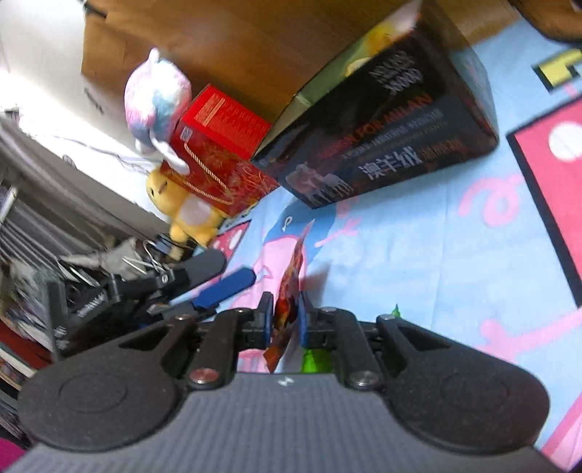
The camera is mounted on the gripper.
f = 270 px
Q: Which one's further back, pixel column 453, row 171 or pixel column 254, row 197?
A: Pixel column 254, row 197.
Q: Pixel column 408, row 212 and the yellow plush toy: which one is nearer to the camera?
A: Pixel column 408, row 212.
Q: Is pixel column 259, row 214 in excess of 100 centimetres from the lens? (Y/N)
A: N.
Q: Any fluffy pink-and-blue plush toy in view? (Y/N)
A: Y.
